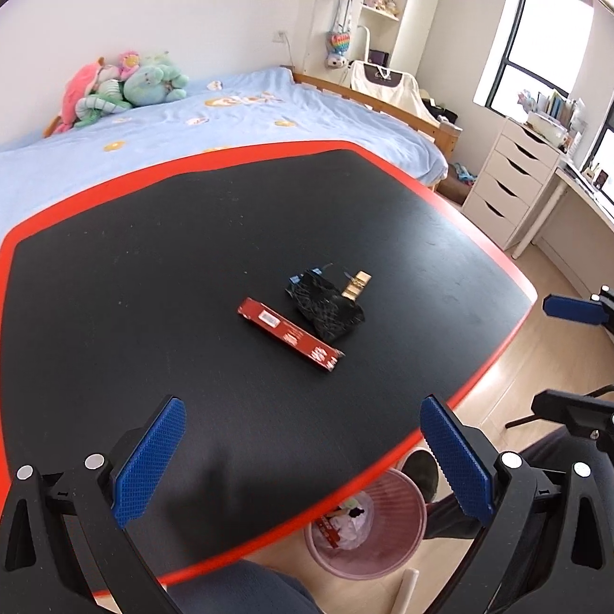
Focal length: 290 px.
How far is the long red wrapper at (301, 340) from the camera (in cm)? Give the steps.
True size ≈ 9.4 cm
Edge pixels: (241, 302), (336, 363)
Apparent size = √((336 − 241)² + (363 − 302)²) = 113 px
Distance = focal length × true size ÷ apparent size = 290 × 9.4 ÷ 113 = 24.1 cm
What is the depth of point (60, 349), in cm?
19.7
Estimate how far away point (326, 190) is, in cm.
39.8
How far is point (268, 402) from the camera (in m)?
0.209
